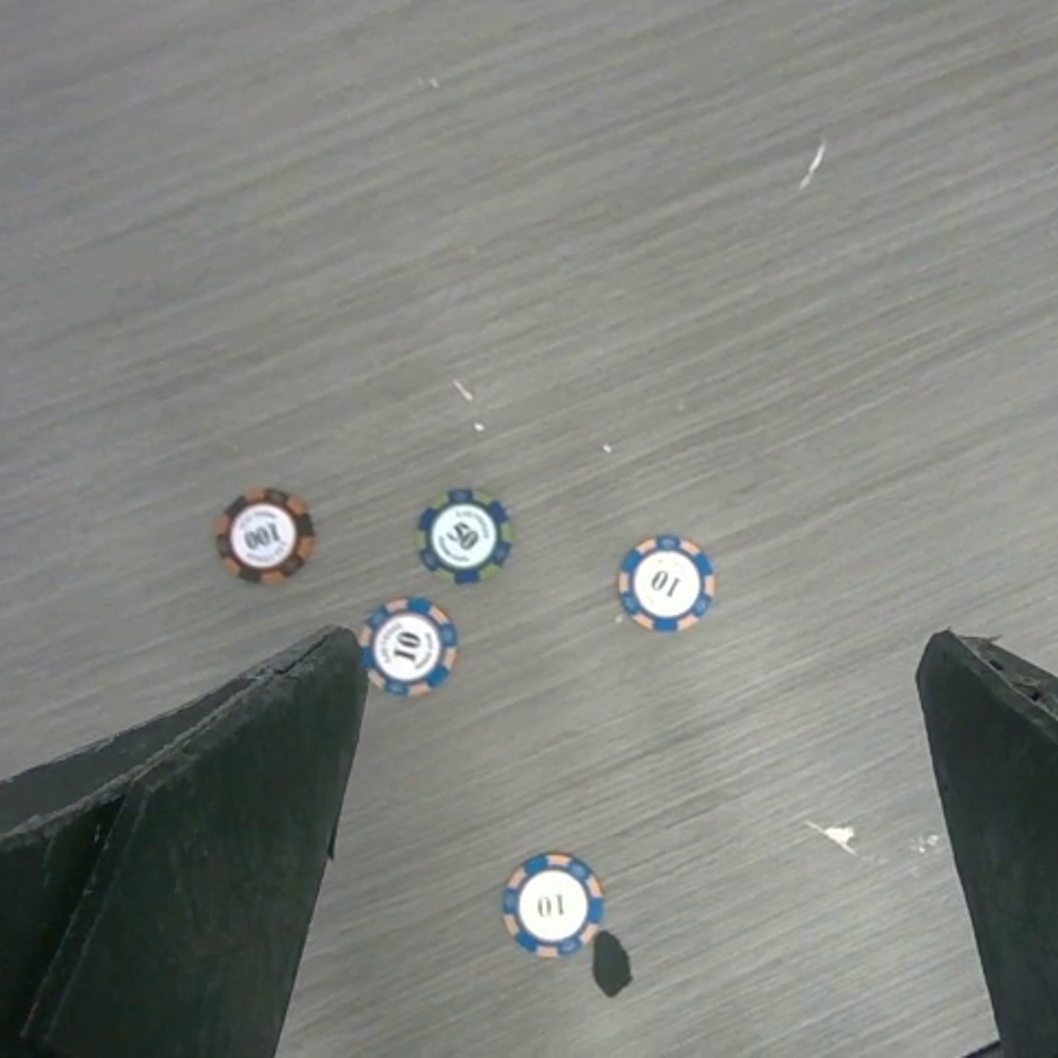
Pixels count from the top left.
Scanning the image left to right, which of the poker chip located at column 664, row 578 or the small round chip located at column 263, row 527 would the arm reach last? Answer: the poker chip
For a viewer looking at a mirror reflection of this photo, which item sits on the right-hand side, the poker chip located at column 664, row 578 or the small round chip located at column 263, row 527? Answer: the small round chip
